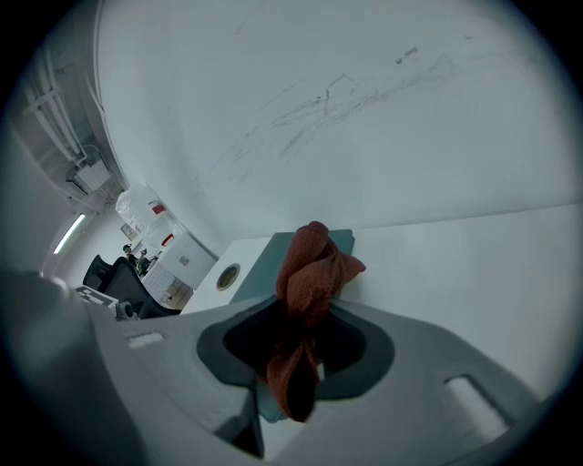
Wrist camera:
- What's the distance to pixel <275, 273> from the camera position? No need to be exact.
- 19cm
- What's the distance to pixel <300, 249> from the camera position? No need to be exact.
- 11cm
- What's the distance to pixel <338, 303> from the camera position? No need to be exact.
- 9cm
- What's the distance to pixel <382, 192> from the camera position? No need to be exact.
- 15cm
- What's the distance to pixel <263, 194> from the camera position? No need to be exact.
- 25cm
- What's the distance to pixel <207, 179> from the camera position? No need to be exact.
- 31cm
